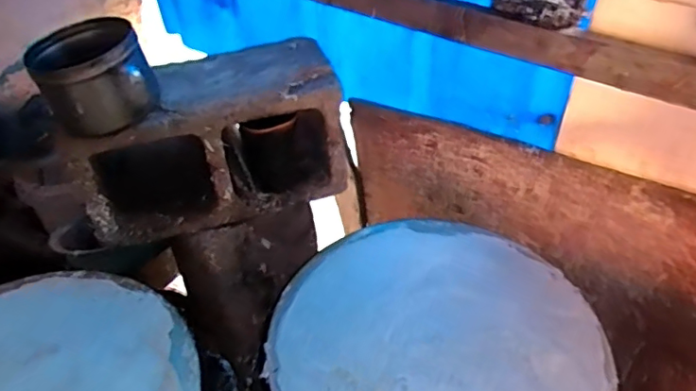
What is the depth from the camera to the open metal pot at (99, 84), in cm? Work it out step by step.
Edge pixels: (67, 25), (115, 132)
Physical size parallel to the image plane ≈ 14.9 cm
Size in pixels = √((115 − 67)² + (132 − 25)²) = 117 px
Focal length ≈ 550 px
Distance from the camera = focal length × physical size ÷ size in pixels = 550 × 14.9 ÷ 117 = 70.0 cm
